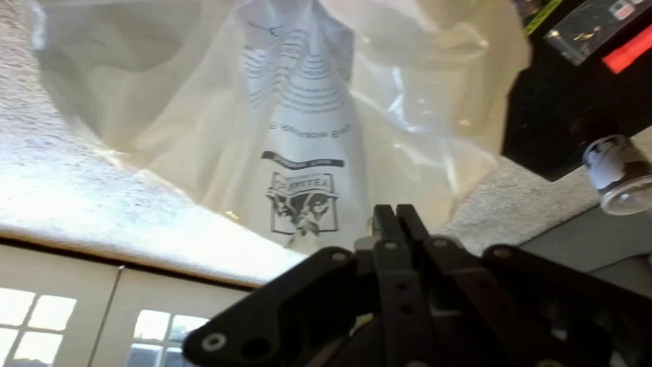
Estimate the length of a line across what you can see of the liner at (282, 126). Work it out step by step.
Actual span ≈ 21.3 cm
Edge pixels: (71, 126), (504, 126)
Apparent span = 504 - 71 = 433 px
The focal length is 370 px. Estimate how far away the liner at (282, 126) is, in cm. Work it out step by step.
Distance = focal length × actual span / apparent span = 370 × 21.3 / 433 = 18.2 cm
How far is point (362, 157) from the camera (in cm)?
32.1
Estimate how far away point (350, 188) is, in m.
0.318
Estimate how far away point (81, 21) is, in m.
0.158
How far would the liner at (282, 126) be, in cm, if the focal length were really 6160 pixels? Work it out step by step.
Distance = focal length × actual span / apparent span = 6160 × 21.3 / 433 = 303.0 cm
